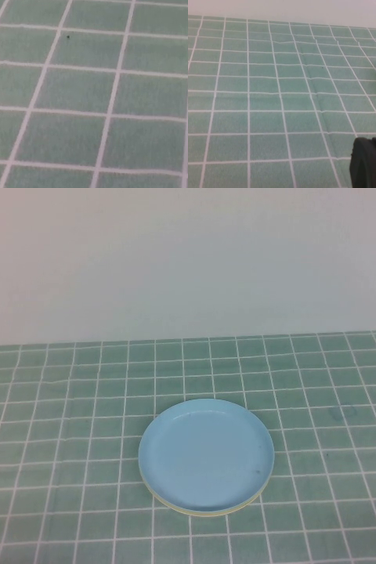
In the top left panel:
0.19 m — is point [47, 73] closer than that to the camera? no
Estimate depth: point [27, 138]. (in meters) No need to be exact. 0.32 m
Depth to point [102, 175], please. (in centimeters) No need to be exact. 30 cm
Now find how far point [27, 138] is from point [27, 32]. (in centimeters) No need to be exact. 10 cm
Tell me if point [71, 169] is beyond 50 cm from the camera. no
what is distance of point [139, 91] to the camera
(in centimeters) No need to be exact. 34 cm
